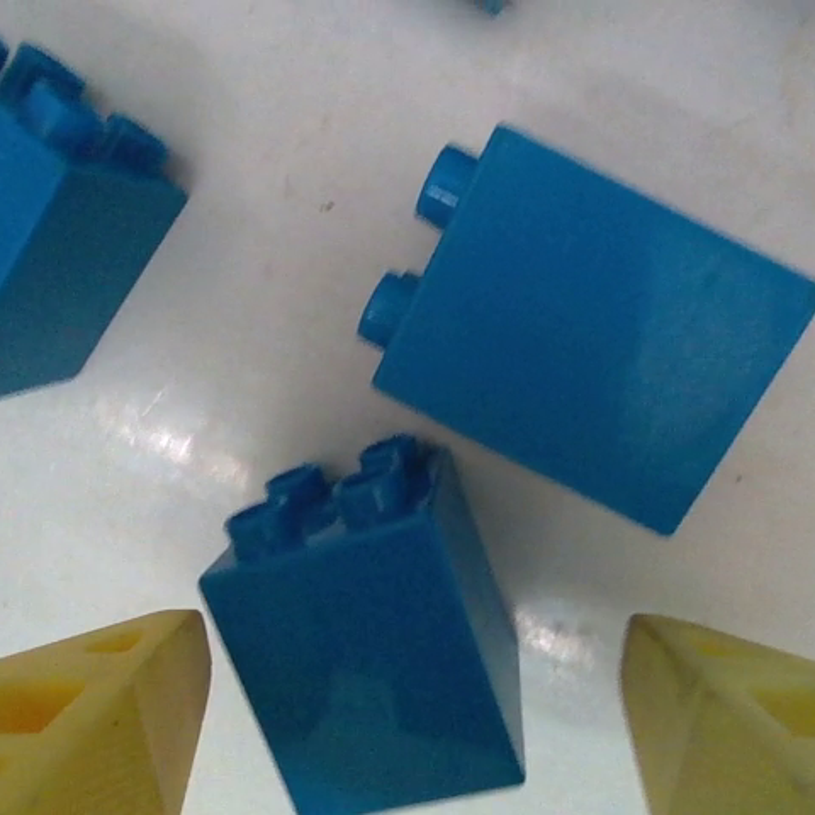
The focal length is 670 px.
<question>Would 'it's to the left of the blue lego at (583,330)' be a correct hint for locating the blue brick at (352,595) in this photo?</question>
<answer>yes</answer>
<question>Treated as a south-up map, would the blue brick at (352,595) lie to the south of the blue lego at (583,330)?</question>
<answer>no</answer>
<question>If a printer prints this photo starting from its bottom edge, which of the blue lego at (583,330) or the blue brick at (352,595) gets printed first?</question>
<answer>the blue brick</answer>
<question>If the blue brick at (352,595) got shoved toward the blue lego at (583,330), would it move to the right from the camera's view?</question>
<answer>yes</answer>
